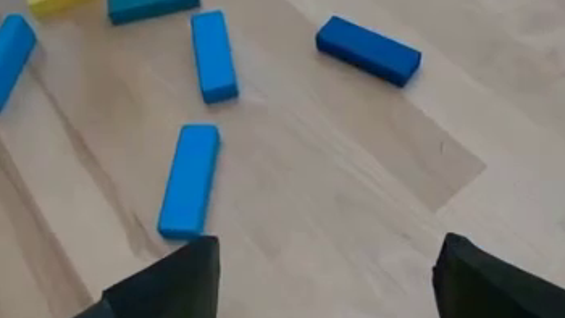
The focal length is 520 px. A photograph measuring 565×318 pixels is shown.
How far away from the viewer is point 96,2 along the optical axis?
17.34 inches

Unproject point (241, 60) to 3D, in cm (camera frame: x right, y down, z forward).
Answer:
(-3.1, -7.3, 38.9)

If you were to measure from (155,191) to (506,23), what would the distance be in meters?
0.277

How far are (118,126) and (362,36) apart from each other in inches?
7.23

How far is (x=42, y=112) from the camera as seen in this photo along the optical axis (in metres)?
0.384

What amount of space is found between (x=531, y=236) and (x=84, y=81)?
0.326m

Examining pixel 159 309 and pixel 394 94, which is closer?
pixel 159 309

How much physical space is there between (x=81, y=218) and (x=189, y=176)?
7.7cm

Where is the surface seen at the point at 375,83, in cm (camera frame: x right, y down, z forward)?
(6.5, -5.3, 36.5)

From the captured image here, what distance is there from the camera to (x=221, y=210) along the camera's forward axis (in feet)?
1.070

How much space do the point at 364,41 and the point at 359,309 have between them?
0.605 feet

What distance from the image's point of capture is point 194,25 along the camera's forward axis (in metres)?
0.393

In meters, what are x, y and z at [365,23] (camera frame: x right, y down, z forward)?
(0.063, -0.102, 0.394)

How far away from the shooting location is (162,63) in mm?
396

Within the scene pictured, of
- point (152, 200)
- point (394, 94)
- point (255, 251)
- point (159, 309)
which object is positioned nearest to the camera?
point (159, 309)

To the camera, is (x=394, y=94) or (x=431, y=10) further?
(x=431, y=10)

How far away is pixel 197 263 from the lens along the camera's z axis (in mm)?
87

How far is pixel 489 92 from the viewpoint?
1.149 feet

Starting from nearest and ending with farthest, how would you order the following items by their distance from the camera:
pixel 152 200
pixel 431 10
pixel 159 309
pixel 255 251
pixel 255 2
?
pixel 159 309, pixel 255 251, pixel 152 200, pixel 431 10, pixel 255 2

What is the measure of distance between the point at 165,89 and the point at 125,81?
3.4 centimetres

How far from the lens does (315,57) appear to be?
383 mm

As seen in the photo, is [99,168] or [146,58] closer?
[99,168]

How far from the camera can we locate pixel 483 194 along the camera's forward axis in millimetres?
313
